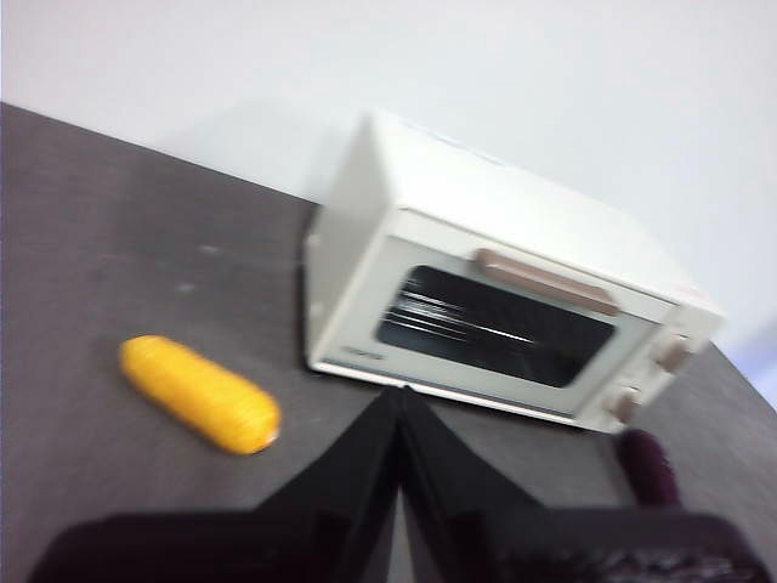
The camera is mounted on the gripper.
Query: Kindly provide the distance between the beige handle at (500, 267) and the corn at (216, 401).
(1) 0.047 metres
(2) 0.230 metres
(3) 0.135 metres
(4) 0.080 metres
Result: 2
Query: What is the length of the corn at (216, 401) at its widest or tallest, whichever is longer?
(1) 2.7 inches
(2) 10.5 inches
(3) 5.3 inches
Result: 3
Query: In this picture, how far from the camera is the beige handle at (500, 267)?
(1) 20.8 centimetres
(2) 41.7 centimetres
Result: 2
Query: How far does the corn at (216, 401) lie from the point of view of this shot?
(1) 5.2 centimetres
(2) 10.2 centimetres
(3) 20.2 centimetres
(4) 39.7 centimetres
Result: 4
